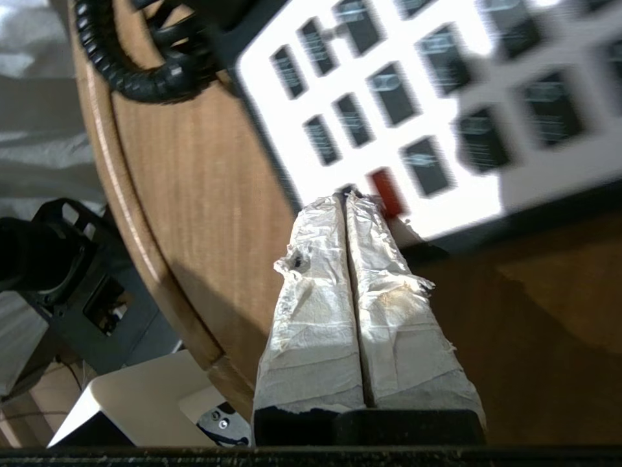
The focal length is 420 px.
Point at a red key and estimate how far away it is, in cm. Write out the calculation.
Pixel: (380, 177)
Edge pixels: (378, 170), (396, 216)
Apparent span = √((396 − 378)² + (216 − 170)²) = 49 px
True span ≈ 1.4 cm
Distance = focal length × true span ÷ apparent span = 420 × 1.4 ÷ 49 = 12.0 cm
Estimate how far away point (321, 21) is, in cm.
11.1
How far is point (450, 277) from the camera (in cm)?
14.5
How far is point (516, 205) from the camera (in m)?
0.096
